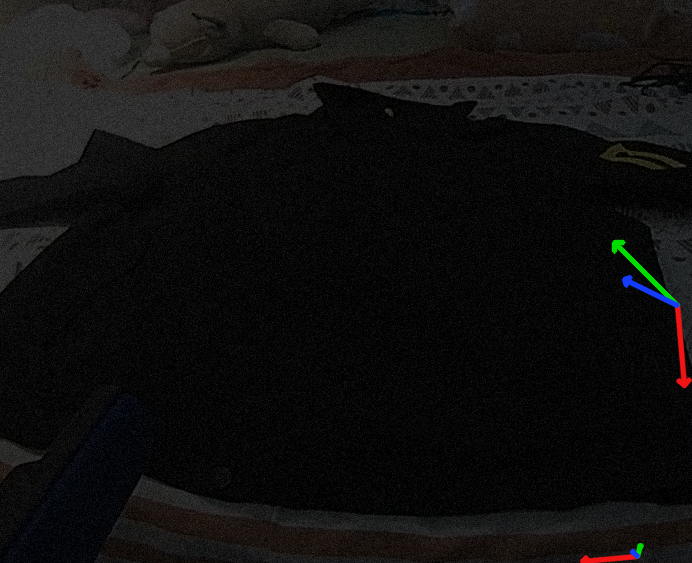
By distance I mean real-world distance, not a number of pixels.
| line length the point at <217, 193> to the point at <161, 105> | 0.420 metres |
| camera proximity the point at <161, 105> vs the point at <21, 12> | the point at <161, 105> |
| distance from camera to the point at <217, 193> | 0.640 metres |
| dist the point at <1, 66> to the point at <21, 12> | 0.254 metres |
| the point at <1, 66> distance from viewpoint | 1.238 metres |
